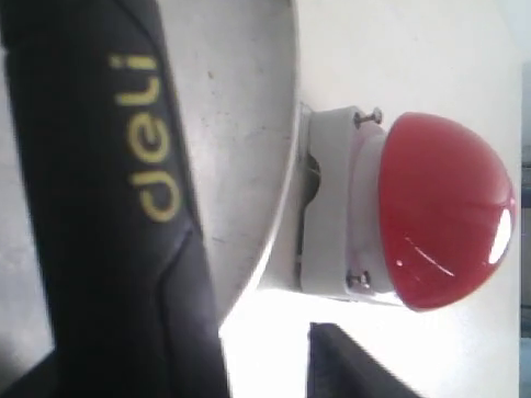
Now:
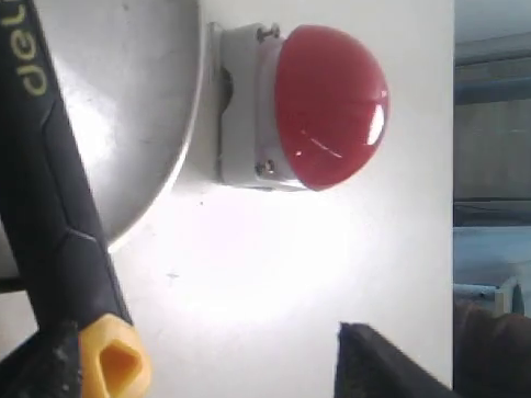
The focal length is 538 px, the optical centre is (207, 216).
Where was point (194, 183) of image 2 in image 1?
[266, 289]
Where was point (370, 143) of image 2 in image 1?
[492, 260]
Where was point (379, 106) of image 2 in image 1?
[506, 215]
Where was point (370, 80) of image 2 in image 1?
[495, 182]
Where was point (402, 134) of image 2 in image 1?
hidden
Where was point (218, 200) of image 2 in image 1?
[292, 312]
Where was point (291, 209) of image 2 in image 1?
[367, 324]
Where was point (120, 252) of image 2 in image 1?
hidden
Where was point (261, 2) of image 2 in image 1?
[350, 85]
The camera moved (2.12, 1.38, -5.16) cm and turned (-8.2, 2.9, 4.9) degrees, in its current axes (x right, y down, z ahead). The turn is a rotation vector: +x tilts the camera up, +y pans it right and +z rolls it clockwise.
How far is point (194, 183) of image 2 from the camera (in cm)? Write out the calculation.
Match in image 1: (266, 289)
Lens distortion: small
With the camera's turn undone = (266, 289) rotated by (8.2, -2.9, -4.9) degrees = (241, 207)
Parallax in x = 241 − 194 = 47 px
Pixels from centre = 241 − 207 = 34 px
Depth = (focal length × move right − pixels from centre × move ahead) ÷ parallax = (538 × 2.12 − 34 × (-5.16)) ÷ 47 = (1140.56 − (-175.44)) ÷ 47 = 1316 ÷ 47 = 28.0 cm
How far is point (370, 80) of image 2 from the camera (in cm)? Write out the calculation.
Match in image 1: (495, 182)
Lens distortion: small
With the camera's turn undone = (495, 182) rotated by (8.2, -2.9, -4.9) degrees = (460, 82)
Parallax in x = 460 − 370 = 90 px
Pixels from centre = 460 − 207 = 253 px
Depth = (focal length × move right − pixels from centre × move ahead) ÷ parallax = (538 × 2.12 − 253 × (-5.16)) ÷ 90 = (1140.56 − (-1305.48)) ÷ 90 = 2446.04 ÷ 90 = 27.2 cm
